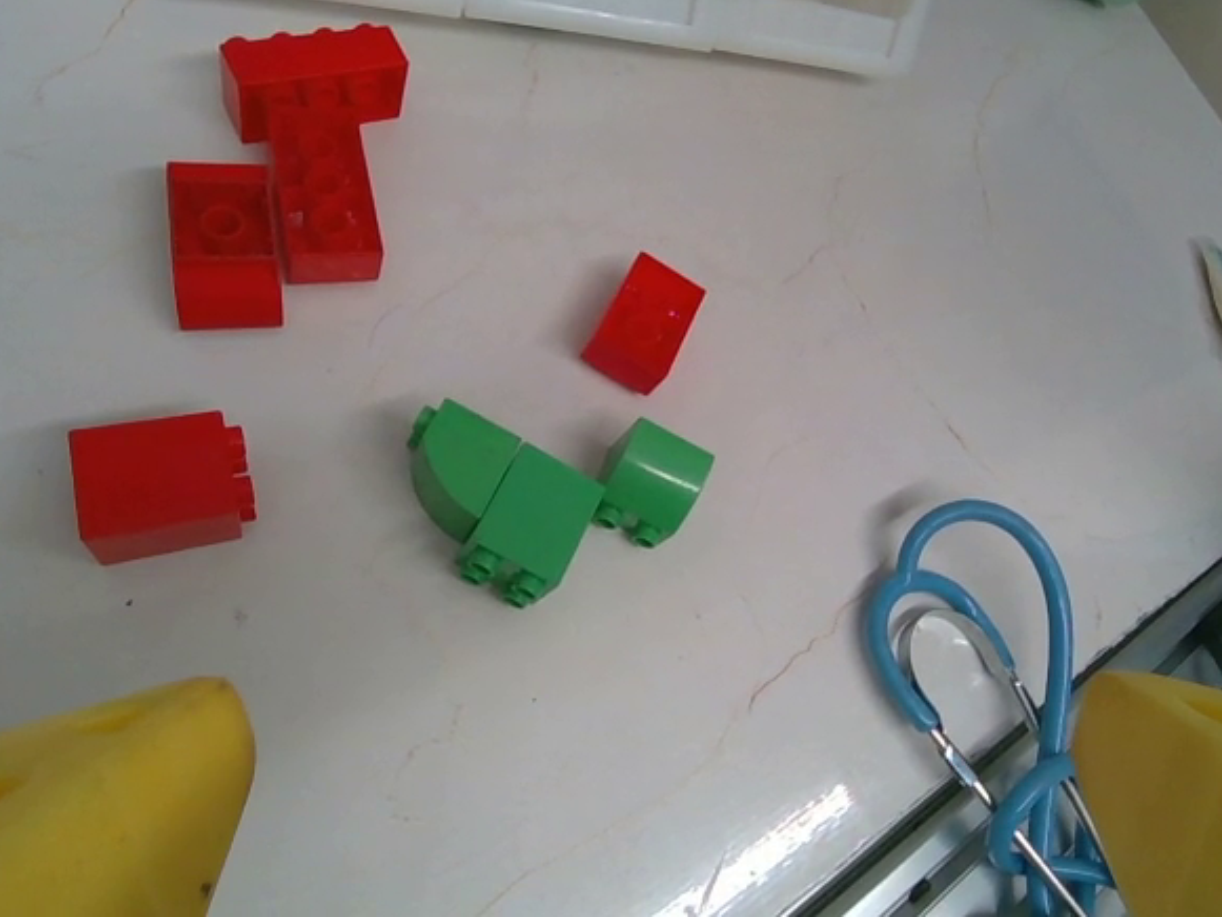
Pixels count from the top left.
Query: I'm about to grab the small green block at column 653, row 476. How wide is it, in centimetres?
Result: My estimate is 3.4 cm.
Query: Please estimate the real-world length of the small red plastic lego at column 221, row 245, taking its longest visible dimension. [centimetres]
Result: It comes to about 5.7 cm.
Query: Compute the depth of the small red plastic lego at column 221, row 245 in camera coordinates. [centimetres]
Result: Depth: 26.9 cm.
